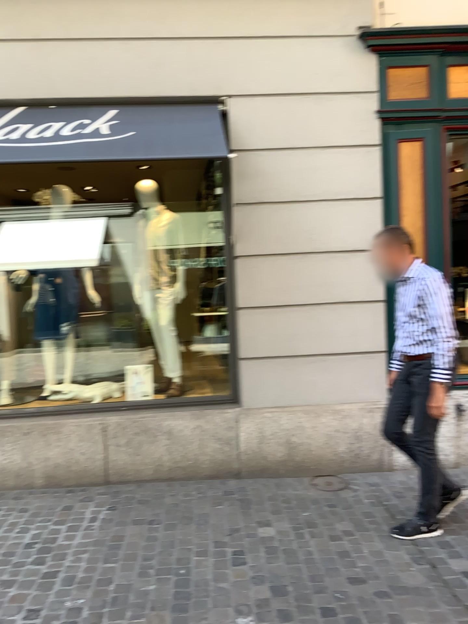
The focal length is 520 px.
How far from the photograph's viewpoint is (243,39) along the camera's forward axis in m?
3.96

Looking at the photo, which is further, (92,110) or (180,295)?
(180,295)

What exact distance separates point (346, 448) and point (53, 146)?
3103 millimetres

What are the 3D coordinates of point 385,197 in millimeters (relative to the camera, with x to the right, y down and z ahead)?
(1191, -894, 4137)

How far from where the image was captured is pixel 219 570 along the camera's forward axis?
112 inches

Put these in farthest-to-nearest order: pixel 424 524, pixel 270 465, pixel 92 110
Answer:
pixel 270 465
pixel 92 110
pixel 424 524

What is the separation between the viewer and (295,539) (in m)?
3.15

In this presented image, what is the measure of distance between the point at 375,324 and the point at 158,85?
98.4 inches

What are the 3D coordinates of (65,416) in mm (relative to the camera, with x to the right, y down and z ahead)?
(-1309, 825, 4035)

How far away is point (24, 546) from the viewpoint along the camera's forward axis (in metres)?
3.11

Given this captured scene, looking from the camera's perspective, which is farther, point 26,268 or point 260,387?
point 26,268

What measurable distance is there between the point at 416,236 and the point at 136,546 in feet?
9.94

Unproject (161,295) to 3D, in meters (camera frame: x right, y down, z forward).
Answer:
(-0.64, -0.13, 4.50)

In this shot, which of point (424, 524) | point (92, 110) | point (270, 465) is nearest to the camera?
point (424, 524)

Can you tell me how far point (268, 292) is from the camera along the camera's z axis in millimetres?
4090

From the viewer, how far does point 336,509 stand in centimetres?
351

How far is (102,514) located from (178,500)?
53 cm

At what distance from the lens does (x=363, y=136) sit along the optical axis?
408cm

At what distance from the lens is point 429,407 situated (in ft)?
9.92

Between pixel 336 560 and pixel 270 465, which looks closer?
pixel 336 560

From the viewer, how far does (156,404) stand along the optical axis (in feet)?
13.5

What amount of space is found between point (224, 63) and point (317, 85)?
73cm

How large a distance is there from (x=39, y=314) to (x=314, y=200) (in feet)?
8.22
